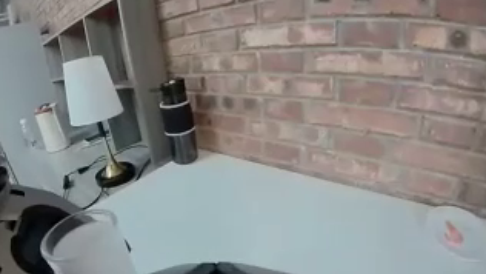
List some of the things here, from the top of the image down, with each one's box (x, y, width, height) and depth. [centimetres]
1. white table lamp: [63, 55, 72, 133]; 56.7 cm
2. black bottle: [160, 79, 38, 86]; 64.0 cm

